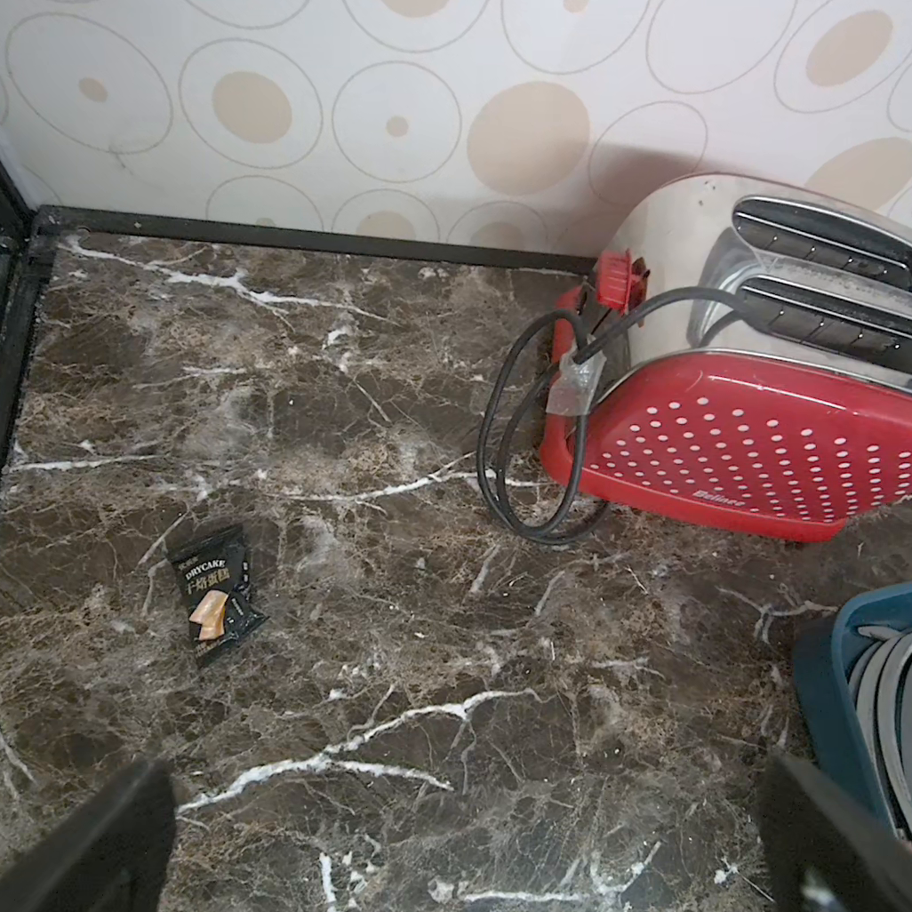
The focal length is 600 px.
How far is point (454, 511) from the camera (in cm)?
48.4
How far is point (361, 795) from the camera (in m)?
0.399
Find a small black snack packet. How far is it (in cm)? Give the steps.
Position in the image: (212, 564)
Edges: (203, 535), (232, 643)
Span in the image = √((232 - 203)² + (643 - 535)²) = 112 px
Actual span ≈ 7.4 cm
Depth = focal length × actual span / span in the image = 600 × 7.4 / 112 = 39.6 cm
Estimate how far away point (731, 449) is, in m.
0.406
